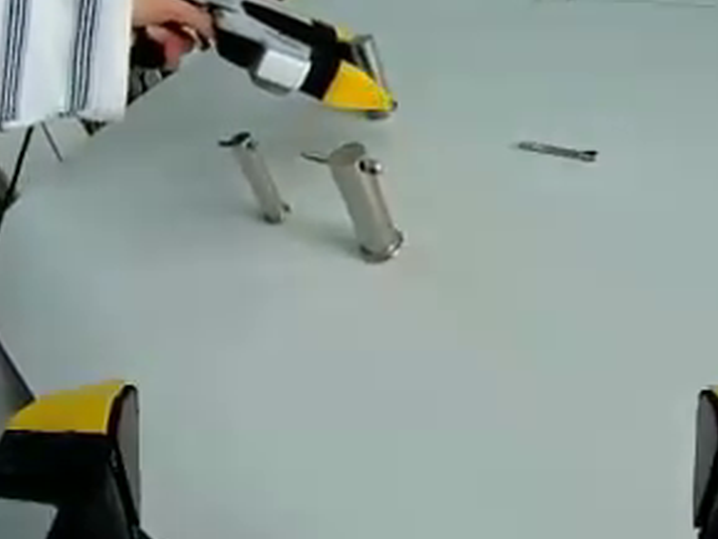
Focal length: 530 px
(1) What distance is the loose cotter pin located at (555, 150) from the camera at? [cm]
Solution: 30.4
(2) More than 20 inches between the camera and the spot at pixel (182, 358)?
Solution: no
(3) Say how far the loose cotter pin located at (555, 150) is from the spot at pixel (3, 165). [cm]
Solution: 211.3
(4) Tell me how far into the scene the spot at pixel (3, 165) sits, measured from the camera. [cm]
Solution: 172.0
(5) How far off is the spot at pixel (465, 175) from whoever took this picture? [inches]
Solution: 12.5
